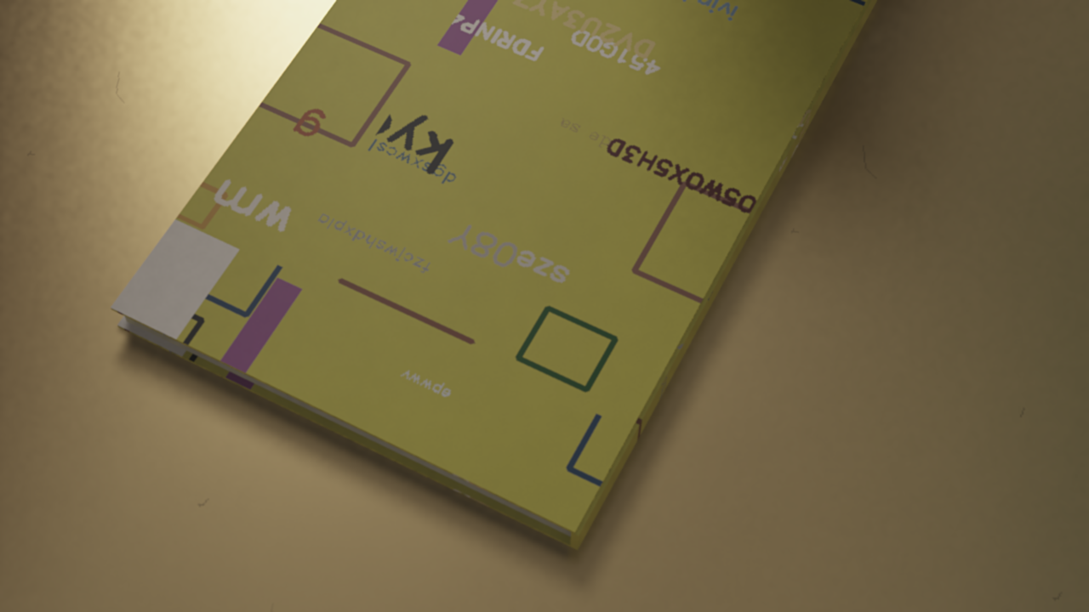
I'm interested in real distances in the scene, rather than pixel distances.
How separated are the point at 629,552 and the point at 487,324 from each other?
0.068 m

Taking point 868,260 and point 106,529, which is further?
point 868,260

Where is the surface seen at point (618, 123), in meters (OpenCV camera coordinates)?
(0.020, -0.049, 0.490)

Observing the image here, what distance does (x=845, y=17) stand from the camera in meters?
0.509

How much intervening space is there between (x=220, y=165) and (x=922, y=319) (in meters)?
0.188

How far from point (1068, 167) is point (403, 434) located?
19.7cm

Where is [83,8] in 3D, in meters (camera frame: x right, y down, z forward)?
(-0.131, -0.084, 0.520)

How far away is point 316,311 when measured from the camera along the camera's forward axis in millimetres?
460

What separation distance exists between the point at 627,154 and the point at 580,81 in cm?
2.7

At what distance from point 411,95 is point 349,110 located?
17mm

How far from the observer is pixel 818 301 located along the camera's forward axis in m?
0.475

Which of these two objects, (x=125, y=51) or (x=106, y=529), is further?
(x=125, y=51)

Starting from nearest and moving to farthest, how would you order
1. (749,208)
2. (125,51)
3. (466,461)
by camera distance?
1. (466,461)
2. (749,208)
3. (125,51)

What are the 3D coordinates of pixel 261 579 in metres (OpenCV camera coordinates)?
(-0.067, 0.065, 0.436)

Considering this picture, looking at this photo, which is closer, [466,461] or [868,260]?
[466,461]

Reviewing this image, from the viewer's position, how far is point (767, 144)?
48.7 centimetres

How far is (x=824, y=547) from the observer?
0.442m

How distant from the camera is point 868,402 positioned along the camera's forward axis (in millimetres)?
461

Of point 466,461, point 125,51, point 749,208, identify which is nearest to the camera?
point 466,461

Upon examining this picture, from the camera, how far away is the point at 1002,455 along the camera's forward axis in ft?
1.491

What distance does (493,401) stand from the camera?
0.449 m

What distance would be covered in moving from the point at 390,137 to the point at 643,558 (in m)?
0.133

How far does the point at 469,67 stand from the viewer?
499mm
